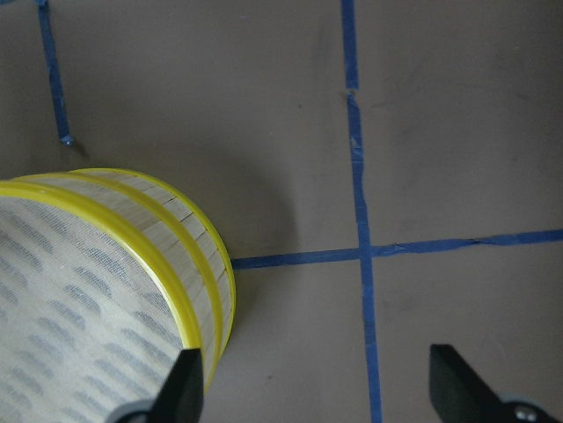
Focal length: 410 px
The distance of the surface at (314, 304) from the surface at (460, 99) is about 20.6 cm.
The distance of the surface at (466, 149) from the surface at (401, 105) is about 6.3 cm.
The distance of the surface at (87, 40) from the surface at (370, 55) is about 22.8 cm.
